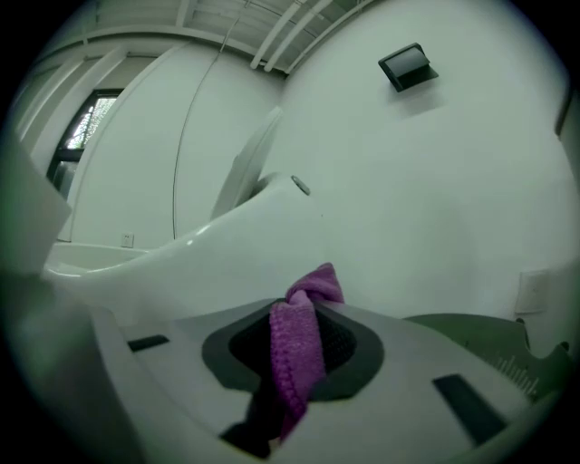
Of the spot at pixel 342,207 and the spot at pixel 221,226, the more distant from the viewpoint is the spot at pixel 342,207.
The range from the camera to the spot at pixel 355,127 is 45.7 cm.
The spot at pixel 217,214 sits 14.6 cm from the camera.
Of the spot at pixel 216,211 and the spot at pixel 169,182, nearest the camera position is the spot at pixel 216,211.
